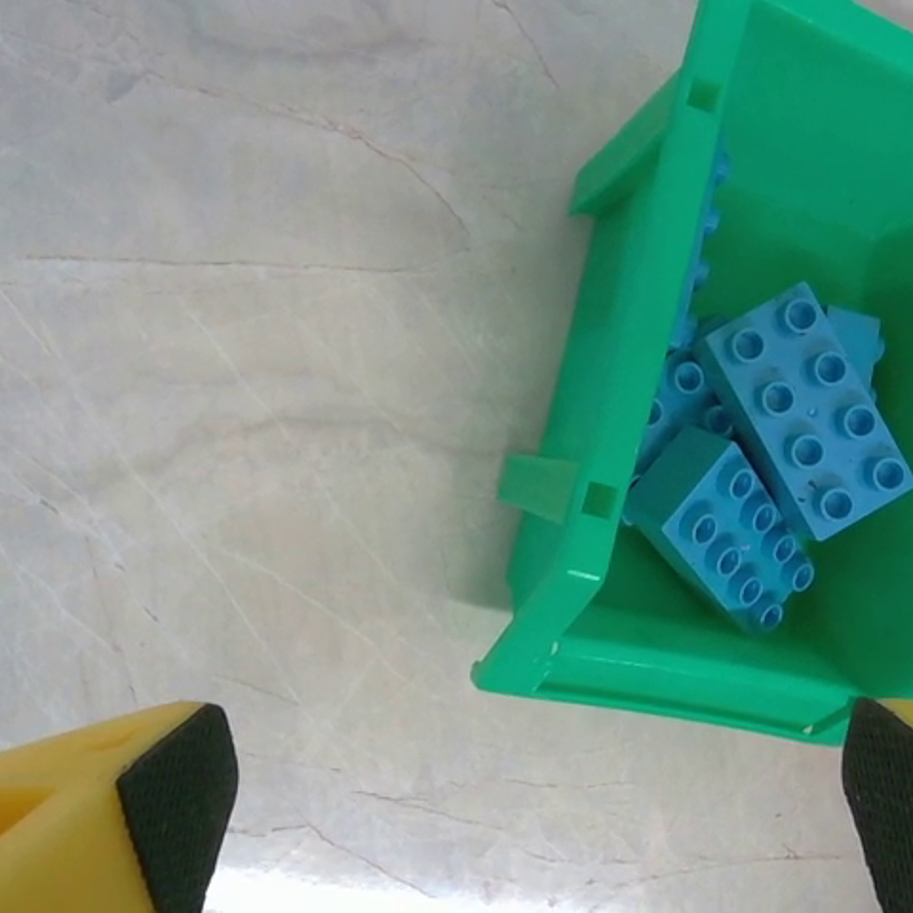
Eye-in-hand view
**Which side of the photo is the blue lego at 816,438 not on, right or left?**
left

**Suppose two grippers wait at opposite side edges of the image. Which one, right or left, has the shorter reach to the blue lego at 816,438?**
right

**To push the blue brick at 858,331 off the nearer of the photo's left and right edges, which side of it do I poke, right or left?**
left

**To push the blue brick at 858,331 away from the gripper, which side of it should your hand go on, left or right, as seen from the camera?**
left

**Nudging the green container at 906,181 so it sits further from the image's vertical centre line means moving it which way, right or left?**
right

